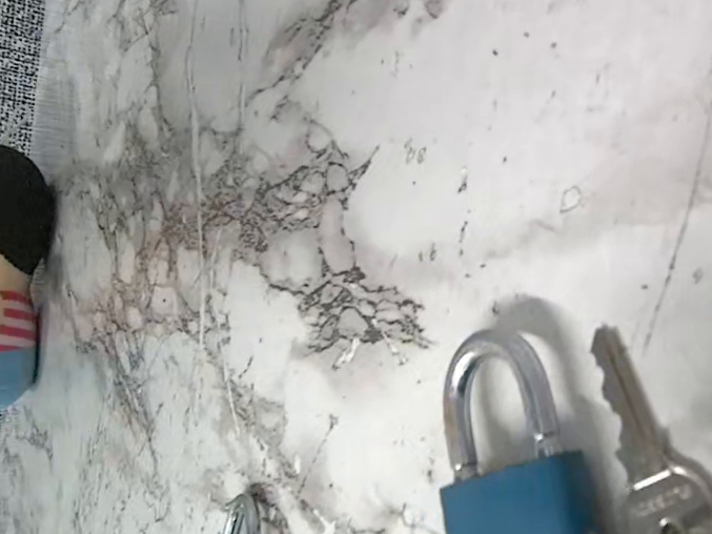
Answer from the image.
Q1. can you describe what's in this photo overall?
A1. a closed padlock with a blue body and a metal key lie near the lower right of a marble-patterned surface. part of a rounded object with a black top and a striped section shows at the left edge, and a bit of shiny metal pokes in at the bottom.

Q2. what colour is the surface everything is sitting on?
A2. it's mostly white with grey veining.

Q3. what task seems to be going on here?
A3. probably something with the padlock and key, like unlocking it

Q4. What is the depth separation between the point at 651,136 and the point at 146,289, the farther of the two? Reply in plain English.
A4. Around 24.2 centimetres deeper.

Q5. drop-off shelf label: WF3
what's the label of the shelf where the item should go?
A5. WF3

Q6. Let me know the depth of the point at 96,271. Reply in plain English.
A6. I'd say 44.7 centimetres.

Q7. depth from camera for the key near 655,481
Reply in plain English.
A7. The camera is 11.9 centimetres from the key near 655,481.

